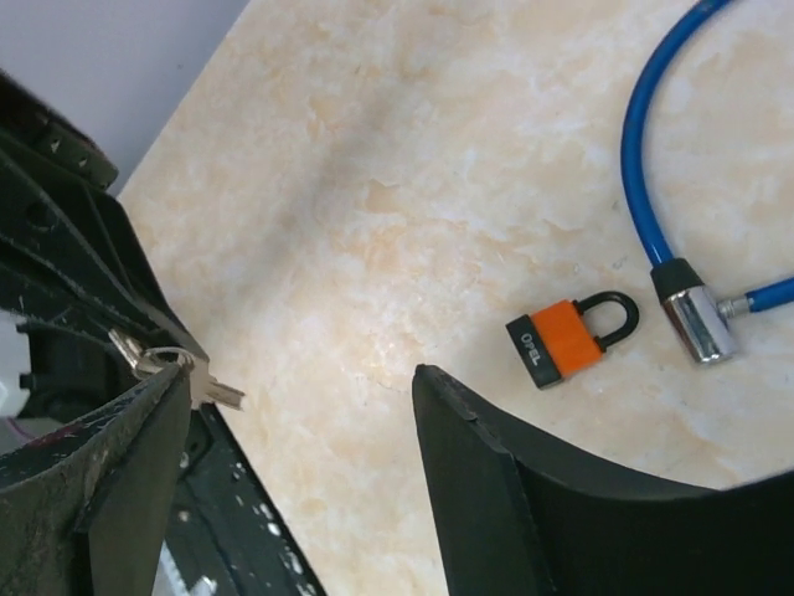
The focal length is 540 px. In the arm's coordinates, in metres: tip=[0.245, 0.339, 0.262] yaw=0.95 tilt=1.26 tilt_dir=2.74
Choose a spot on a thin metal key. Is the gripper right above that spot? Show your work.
Thin metal key: at (210, 391)
Going straight down, the gripper lands at: (523, 436)
Gap right in the picture ≈ -0.064 m
Gap up in the picture ≈ 0.005 m
Picture right, in the arm's axes = (cos(yaw), sin(yaw)) = (cos(0.95), sin(0.95)) = (0.582, 0.813)
Picture up, in the arm's axes = (-sin(yaw), cos(yaw)) = (-0.813, 0.582)
Move = gap right × picture right + gap up × picture up = -0.064 × (0.582, 0.813) + 0.005 × (-0.813, 0.582) = (-0.041, -0.049) m
Target = tip + move = (0.245, 0.339) + (-0.041, -0.049) = (0.204, 0.290) m
Distance to move = √((-0.041)² + (-0.049)²) = 0.064 m
Lined up (within 0.02 m)? 0.064 ≥ 0.02, so no
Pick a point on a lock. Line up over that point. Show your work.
Lock: at (560, 348)
Going straight down, the gripper lands at: (523, 436)
Gap right in the picture ≈ 0.033 m
Gap up in the picture ≈ 0.049 m
Picture right, in the arm's axes = (cos(yaw), sin(yaw)) = (cos(0.95), sin(0.95)) = (0.582, 0.813)
Picture up, in the arm's axes = (-sin(yaw), cos(yaw)) = (-0.813, 0.582)
Move = gap right × picture right + gap up × picture up = 0.033 × (0.582, 0.813) + 0.049 × (-0.813, 0.582) = (-0.021, 0.055) m
Target = tip + move = (0.245, 0.339) + (-0.021, 0.055) = (0.224, 0.394) m
Distance to move = √((-0.021)² + 0.055²) = 0.059 m
Already lined up (within 0.02 m)? 0.059 ≥ 0.02, so no
